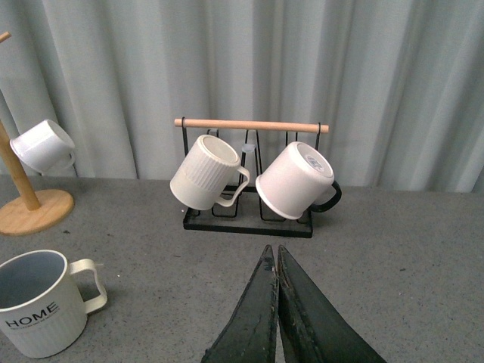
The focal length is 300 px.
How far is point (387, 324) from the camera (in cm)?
37.5
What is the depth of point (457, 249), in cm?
48.7
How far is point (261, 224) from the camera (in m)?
0.537
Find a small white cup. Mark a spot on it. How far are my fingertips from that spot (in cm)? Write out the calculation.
Where the fingertips would meet: pixel (266, 252), depth ~ 10.0 cm
Small white cup: pixel (44, 145), depth ~ 49.3 cm
Ahead = object depth - fingertip depth = 49.3 - 10.0 = 39.3 cm
Right of the fingertips ~ -33.5 cm
Down from the fingertips ~ -8.8 cm
Total distance = sqrt(ahead**2 + right**2 + down**2) = sqrt(39.3**2 + (-33.5)**2 + (-8.8)**2) = 52.4 cm
